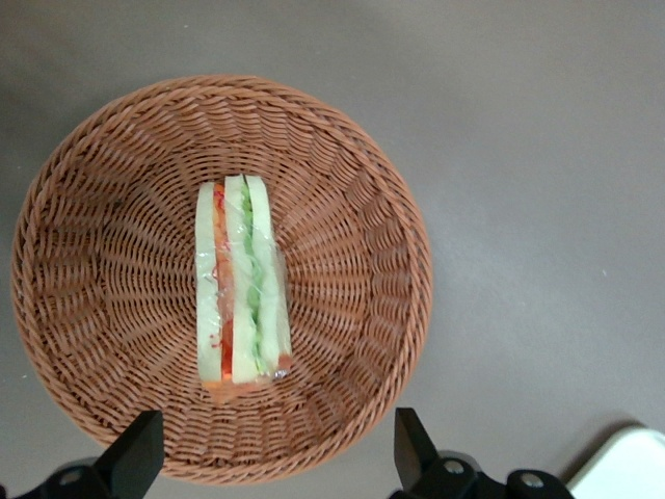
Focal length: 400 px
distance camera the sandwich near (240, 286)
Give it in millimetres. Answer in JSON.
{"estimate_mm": 245}
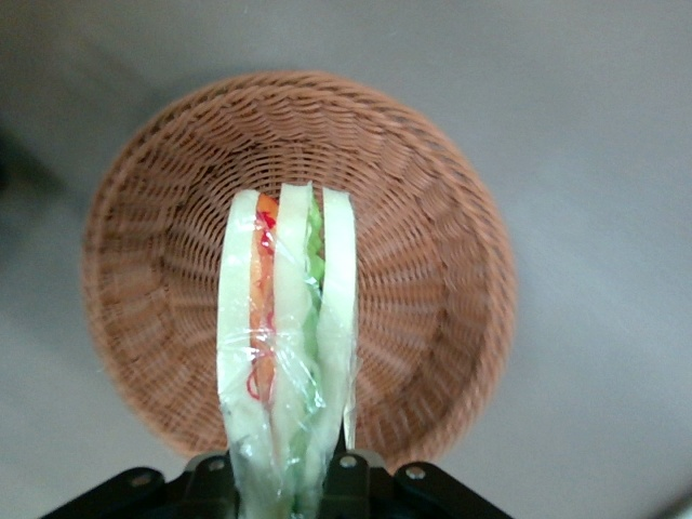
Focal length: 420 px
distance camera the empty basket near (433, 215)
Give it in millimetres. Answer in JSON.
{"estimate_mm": 287}
